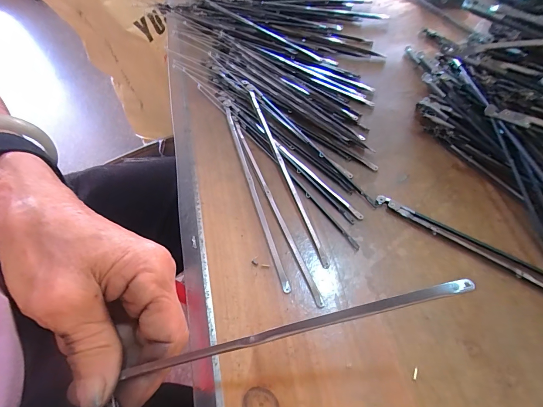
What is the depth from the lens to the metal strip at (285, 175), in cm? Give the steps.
Edges: (247, 86), (328, 268)
Physical span parallel to the image plane: about 16.6 cm
Span in the image = sqrt((328 - 247)^2 + (268 - 86)^2) = 199 px
Focal length: about 300 px
Depth = focal length * physical span / span in the image = 300 * 16.6 / 199 = 25.0 cm
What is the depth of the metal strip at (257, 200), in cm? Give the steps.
Edges: (224, 106), (287, 294)
Physical span parallel to the image plane: about 16.1 cm
Span in the image = sqrt((287 - 224)^2 + (294 - 106)^2) = 198 px
Depth = focal length * physical span / span in the image = 300 * 16.1 / 198 = 24.4 cm
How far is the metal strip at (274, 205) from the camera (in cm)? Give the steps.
Edges: (233, 122), (321, 307)
Physical span parallel to the image plane: about 16.1 cm
Span in the image = sqrt((321 - 233)^2 + (307 - 122)^2) = 205 px
Depth = focal length * physical span / span in the image = 300 * 16.1 / 205 = 23.6 cm
